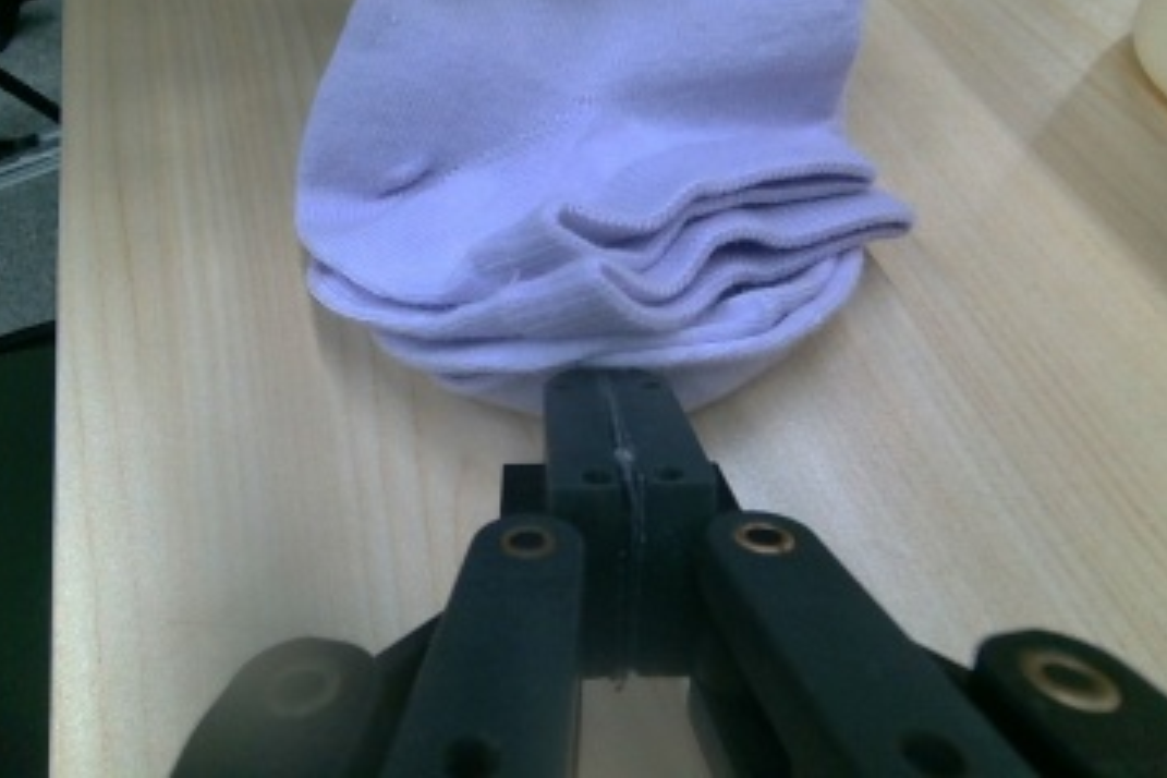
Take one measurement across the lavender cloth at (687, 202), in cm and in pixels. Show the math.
Real size: about 9.8 cm
Edges: (299, 202), (900, 202)
Size in pixels = 900 - 299 = 601 px
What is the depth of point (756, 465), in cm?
11.2
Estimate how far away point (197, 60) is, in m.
0.17
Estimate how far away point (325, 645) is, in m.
0.06
